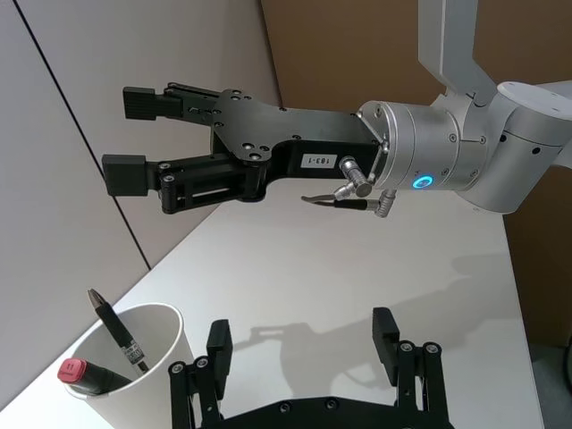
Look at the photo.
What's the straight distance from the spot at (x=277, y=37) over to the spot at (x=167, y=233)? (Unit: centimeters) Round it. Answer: about 53 centimeters
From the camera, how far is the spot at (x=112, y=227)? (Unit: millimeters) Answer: about 492 millimeters
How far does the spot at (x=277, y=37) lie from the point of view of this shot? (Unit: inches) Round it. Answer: about 32 inches
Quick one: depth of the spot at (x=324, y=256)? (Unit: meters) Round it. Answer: about 0.50 meters
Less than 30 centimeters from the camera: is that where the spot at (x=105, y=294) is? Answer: no
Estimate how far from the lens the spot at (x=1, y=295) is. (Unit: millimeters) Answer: about 373 millimeters
